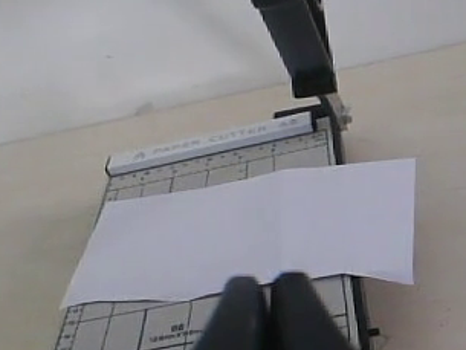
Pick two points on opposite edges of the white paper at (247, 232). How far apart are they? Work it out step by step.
Physical span ≈ 21.6 cm
Endpoints: (89, 243), (412, 221)
Span in the image = √((412 − 89)² + (243 − 221)²) = 324 px
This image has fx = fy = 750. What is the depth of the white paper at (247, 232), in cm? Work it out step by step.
Distance from the camera = focal length × physical span ÷ span in the image = 750 × 21.6 ÷ 324 = 50.0 cm
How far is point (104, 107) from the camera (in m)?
0.728
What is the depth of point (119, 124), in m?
0.723
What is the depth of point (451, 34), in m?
0.670
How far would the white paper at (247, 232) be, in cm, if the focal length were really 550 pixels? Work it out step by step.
Distance from the camera = focal length × physical span ÷ span in the image = 550 × 21.6 ÷ 324 = 36.7 cm
